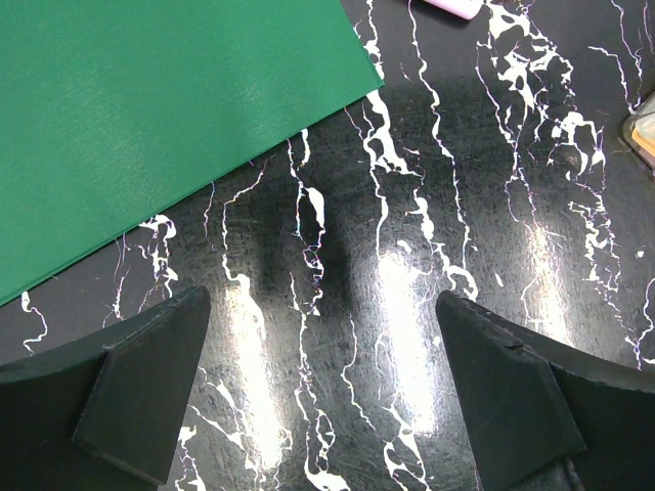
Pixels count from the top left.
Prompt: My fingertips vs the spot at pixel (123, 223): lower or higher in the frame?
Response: lower

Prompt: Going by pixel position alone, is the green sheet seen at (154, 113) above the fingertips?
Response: yes

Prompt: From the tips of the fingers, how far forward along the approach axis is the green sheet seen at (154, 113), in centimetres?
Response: 14.5 centimetres

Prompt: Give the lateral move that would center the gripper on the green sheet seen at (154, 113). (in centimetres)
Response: left by 11.0 centimetres

